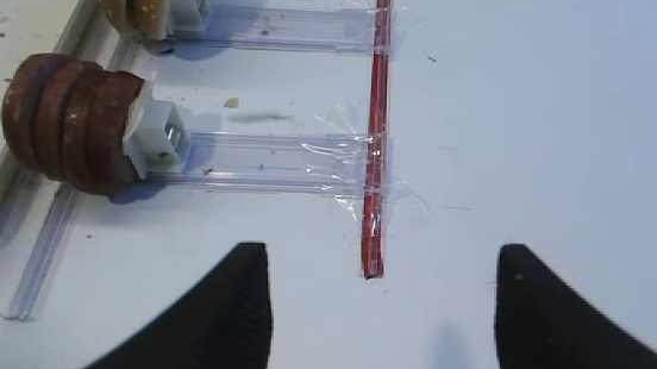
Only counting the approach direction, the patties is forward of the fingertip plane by 15.6 centimeters.
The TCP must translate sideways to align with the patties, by 14.8 centimeters to the left.
